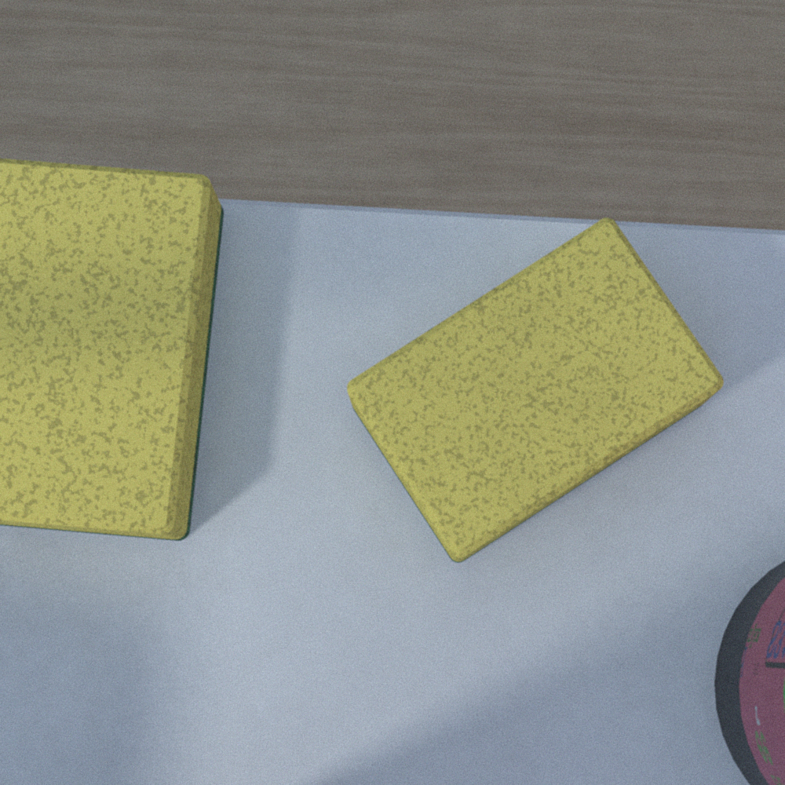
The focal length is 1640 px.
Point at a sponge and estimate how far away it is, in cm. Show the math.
Position in the image: (533, 388)
Edge pixels: (397, 477), (668, 300)
Size in pixels = sqrt((668 - 397)**2 + (477 - 300)**2) = 324 px
Actual size ~ 9.2 cm
Depth = focal length * actual size / size in pixels = 1640 * 9.2 / 324 = 46.6 cm
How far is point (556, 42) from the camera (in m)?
1.209
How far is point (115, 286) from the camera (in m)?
0.471
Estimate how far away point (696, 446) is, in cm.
49.5
